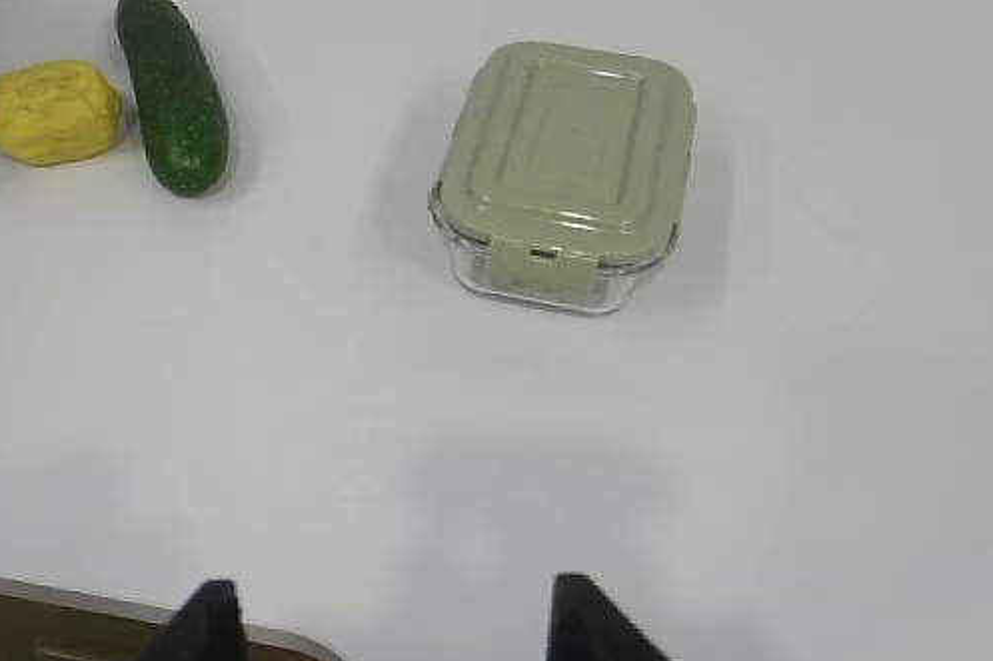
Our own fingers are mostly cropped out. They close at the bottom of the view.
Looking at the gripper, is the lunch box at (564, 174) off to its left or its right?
That's right.
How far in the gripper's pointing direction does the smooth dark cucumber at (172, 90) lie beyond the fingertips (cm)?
Roughly 42.0 centimeters.
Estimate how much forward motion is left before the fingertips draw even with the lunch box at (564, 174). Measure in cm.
I'd say 32.9 centimeters.
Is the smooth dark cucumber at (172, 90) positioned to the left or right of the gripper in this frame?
Easy: left.
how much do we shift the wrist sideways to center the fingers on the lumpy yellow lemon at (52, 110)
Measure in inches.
About 6.2 inches left, I think.
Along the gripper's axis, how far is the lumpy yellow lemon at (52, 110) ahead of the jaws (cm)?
41.1 centimeters more.
